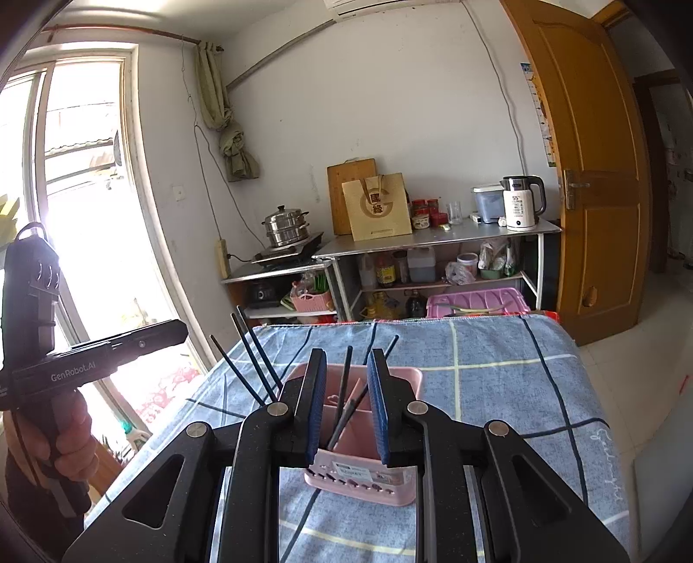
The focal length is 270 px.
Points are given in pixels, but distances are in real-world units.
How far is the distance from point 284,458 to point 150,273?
5.273 feet

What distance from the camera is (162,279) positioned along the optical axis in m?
1.210

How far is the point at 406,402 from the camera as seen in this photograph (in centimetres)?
8.3

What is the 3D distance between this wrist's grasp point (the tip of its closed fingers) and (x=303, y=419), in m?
0.056

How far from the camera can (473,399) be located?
34.1cm

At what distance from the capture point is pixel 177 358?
2005mm

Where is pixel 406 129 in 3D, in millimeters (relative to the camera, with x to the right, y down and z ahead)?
(359, -930, 1310)

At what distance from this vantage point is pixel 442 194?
4.597 feet

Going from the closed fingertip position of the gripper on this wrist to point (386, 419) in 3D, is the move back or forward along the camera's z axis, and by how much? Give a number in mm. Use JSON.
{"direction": "back", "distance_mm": 54}

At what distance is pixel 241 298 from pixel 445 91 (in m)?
1.803

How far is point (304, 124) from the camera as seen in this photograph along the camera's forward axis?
1.453 meters

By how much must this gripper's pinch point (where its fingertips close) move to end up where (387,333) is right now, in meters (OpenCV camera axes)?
(0.089, 0.054, 0.422)

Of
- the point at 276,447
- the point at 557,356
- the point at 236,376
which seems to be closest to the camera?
the point at 276,447

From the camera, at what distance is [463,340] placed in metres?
0.471

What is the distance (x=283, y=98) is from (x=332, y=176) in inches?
26.70

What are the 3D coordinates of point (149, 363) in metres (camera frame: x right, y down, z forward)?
(-1.921, 0.711, 2.033)

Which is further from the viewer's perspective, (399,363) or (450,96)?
(450,96)

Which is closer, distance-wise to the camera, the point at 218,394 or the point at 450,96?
the point at 218,394

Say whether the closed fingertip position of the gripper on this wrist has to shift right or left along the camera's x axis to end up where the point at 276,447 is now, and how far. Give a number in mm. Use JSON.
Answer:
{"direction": "left", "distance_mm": 20}

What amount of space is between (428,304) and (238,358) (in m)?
1.080

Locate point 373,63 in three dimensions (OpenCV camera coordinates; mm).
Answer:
(174, -1373, 1163)

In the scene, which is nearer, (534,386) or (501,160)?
(534,386)

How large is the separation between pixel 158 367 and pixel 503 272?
2823mm

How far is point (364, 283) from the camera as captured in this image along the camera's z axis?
1.611 meters

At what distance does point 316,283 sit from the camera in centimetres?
140.3

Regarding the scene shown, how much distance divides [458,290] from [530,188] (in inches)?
28.98

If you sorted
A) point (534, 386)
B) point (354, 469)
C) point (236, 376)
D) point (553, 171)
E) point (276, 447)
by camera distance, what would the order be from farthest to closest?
point (553, 171), point (236, 376), point (534, 386), point (354, 469), point (276, 447)
